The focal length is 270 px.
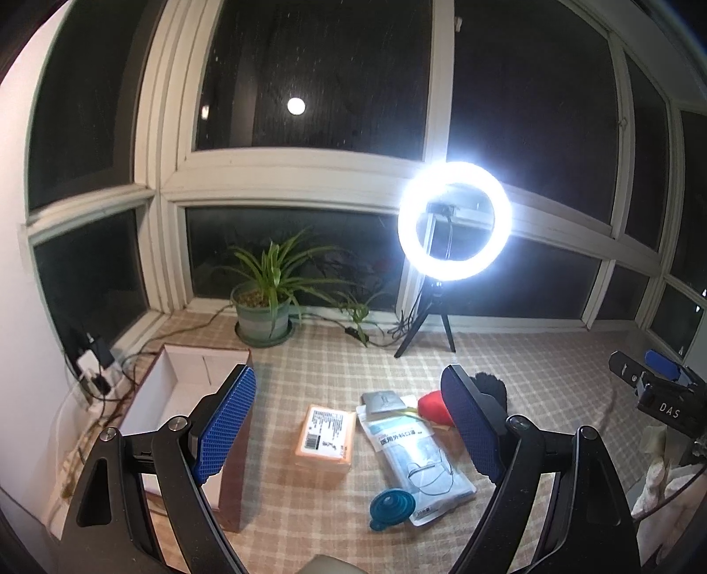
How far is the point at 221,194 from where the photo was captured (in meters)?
0.58

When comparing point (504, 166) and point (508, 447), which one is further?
point (504, 166)

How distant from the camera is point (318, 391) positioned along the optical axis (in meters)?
0.52

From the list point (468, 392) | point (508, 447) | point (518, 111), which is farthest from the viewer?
point (518, 111)

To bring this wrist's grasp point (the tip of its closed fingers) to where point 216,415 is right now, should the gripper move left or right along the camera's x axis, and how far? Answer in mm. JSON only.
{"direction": "left", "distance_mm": 45}

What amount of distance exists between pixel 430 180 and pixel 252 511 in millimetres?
628

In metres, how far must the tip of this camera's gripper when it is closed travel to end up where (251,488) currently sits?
0.34

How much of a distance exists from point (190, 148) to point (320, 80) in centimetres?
36.2

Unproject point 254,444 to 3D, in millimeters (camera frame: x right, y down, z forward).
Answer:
(-158, 252, 384)

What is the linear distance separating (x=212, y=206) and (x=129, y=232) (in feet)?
0.81

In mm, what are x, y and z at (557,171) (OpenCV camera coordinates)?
(669, -391, 611)

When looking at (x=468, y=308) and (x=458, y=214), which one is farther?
(x=468, y=308)

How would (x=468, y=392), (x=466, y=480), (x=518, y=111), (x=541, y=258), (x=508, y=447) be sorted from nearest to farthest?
(x=508, y=447) < (x=468, y=392) < (x=466, y=480) < (x=518, y=111) < (x=541, y=258)

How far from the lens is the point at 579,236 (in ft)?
2.16

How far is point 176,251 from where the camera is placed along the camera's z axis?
649 millimetres

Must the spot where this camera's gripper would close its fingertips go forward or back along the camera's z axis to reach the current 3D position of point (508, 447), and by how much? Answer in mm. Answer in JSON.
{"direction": "back", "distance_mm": 69}

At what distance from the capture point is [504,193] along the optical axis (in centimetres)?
47.7

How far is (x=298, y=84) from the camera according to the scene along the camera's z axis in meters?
0.50

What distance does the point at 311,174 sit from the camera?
57.7 centimetres

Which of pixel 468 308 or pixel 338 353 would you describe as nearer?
pixel 338 353

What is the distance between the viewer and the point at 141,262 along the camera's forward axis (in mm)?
590

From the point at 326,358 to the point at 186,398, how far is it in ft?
1.08

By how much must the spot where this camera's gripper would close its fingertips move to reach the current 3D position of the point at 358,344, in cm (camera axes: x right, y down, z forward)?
(2.3, 9.4, 55.4)

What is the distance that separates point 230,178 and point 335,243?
320mm

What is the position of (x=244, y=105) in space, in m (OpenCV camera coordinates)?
(-0.257, -0.460, 0.511)

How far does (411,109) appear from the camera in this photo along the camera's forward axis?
1.761ft

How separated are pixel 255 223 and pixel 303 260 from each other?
16.7 cm
